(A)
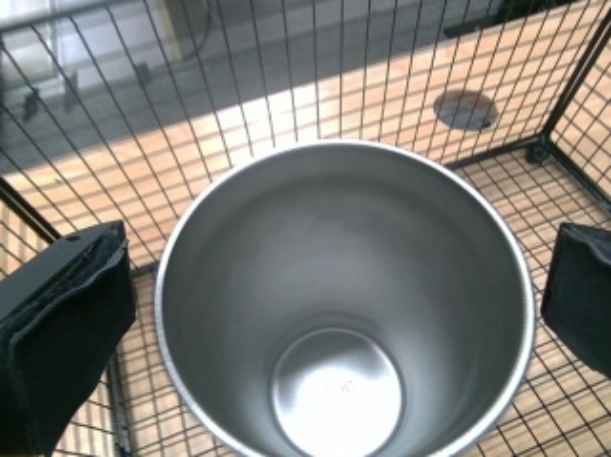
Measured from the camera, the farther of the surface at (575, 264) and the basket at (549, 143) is the basket at (549, 143).
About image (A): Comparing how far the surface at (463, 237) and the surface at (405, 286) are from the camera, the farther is the surface at (405, 286).
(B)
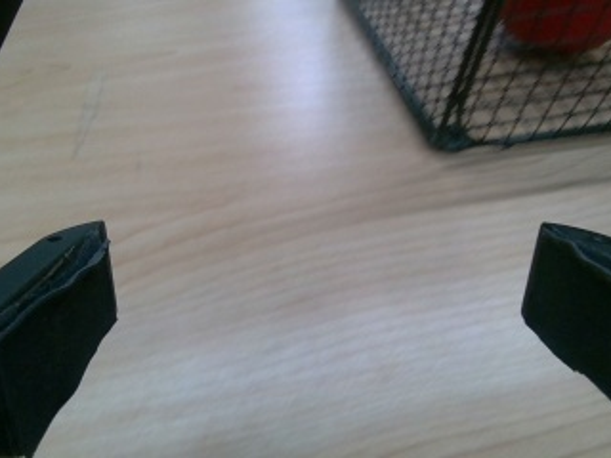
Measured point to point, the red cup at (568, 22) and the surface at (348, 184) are 15.1 cm apart.
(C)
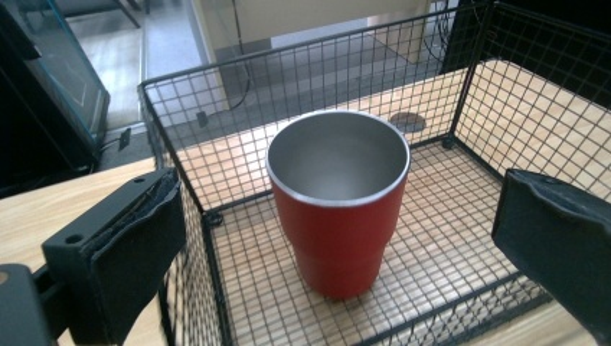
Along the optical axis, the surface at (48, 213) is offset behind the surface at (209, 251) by 5.9 cm.
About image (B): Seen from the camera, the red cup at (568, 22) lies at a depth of 23.1 cm.
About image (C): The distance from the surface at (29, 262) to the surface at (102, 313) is 36.3 cm.
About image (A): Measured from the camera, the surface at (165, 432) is 20.7 cm away.
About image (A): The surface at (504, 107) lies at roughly 32.6 cm from the camera.
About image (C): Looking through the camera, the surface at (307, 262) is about 21.5 cm away.
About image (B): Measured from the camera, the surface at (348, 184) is 20.7 cm away.
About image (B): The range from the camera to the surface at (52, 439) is 13.3 cm.
